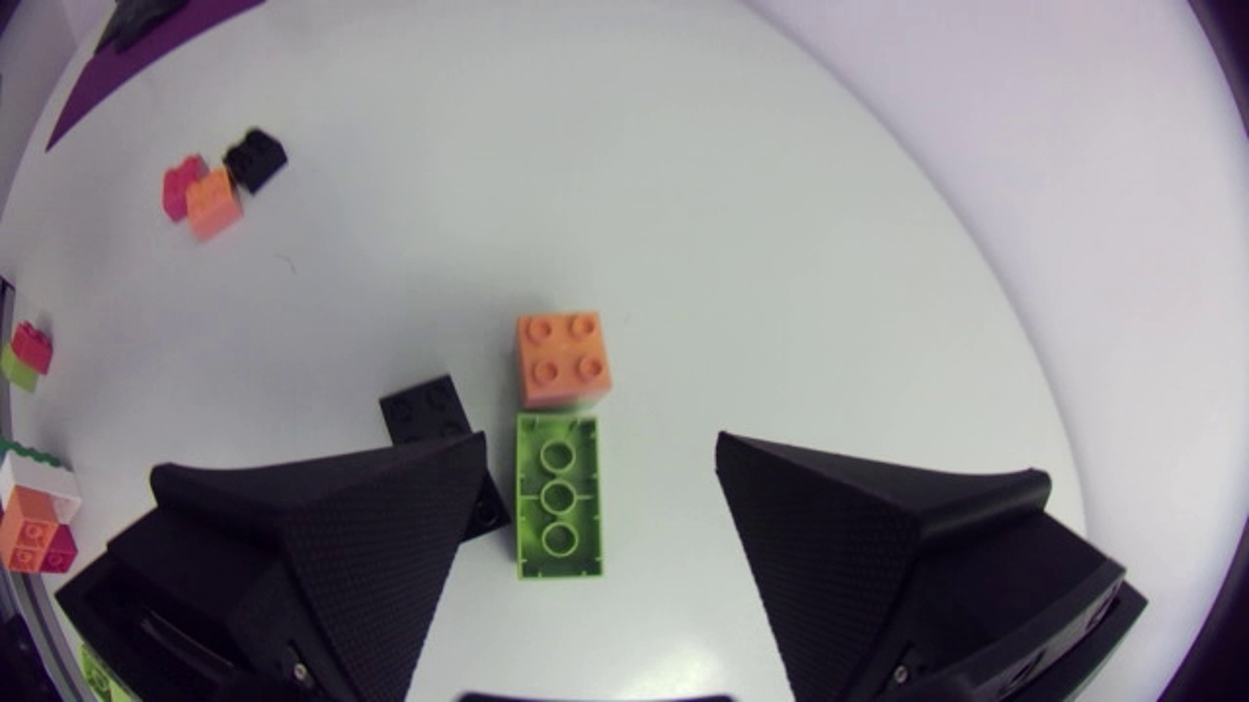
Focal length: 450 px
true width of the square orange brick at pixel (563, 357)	3 centimetres
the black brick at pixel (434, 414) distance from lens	16 centimetres
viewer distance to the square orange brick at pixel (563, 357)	16 centimetres
